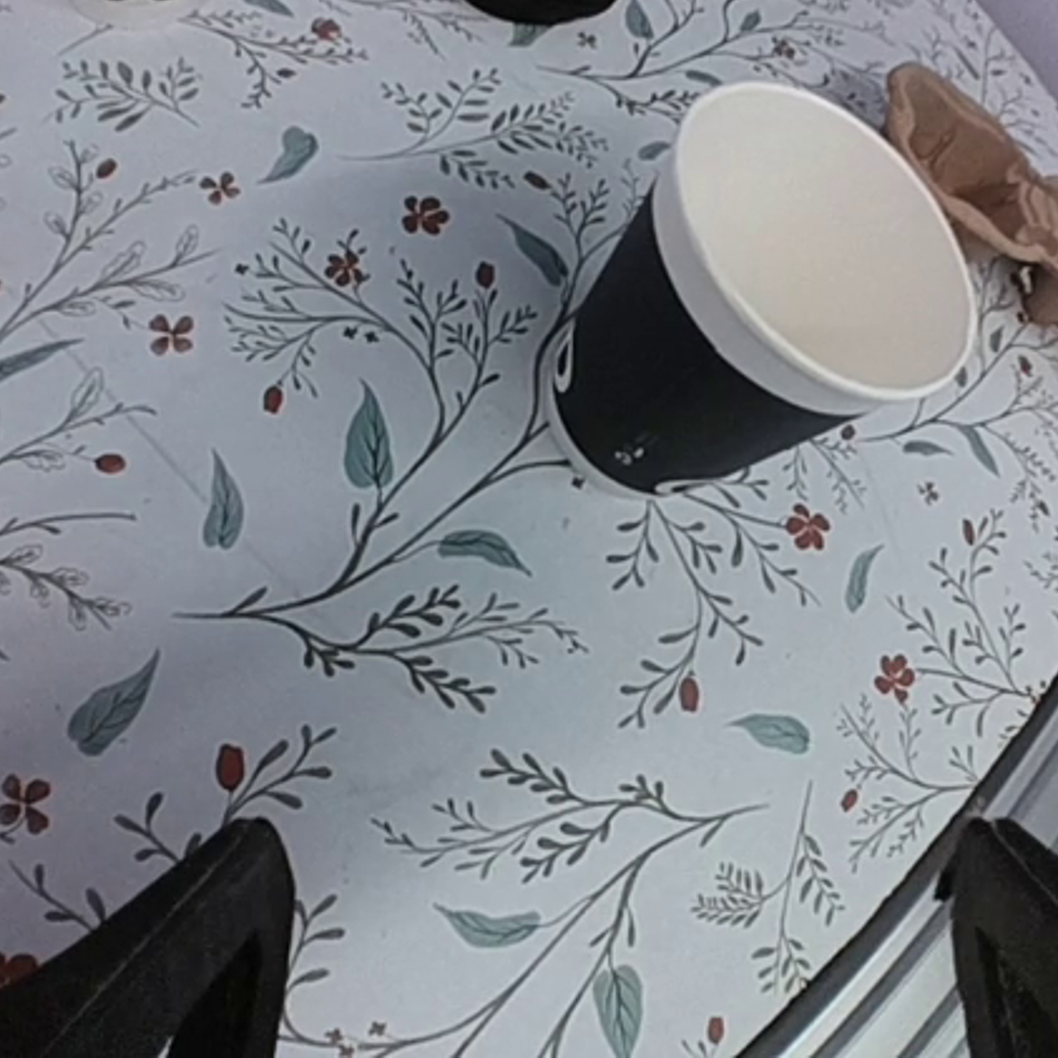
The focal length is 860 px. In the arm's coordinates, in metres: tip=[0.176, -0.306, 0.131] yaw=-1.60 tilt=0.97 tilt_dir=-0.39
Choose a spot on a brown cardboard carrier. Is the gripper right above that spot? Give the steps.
Brown cardboard carrier: pixel (1029, 232)
Going straight down, the gripper lands at: (394, 837)
Gap right in the image: about 0.269 m
Gap up in the image: about 0.263 m
Image right, in the arm's axes = (cos(yaw), sin(yaw)) = (cos(-1.60), sin(-1.60)) = (-0.029, -1.000)
Image up, in the arm's axes = (-sin(yaw), cos(yaw)) = (1.000, -0.029)
Move = gap right * image right + gap up * image up = 0.269 * (-0.029, -1.000) + 0.263 * (1.000, -0.029) = (0.255, -0.277) m
Goal = tip + move = (0.176, -0.306) + (0.255, -0.277) = (0.431, -0.583) m
Length of the move = sqrt(0.255^2 + (-0.277)^2) = 0.377 m
Lined up (within 0.02 m)? 0.377 >= 0.02, so no
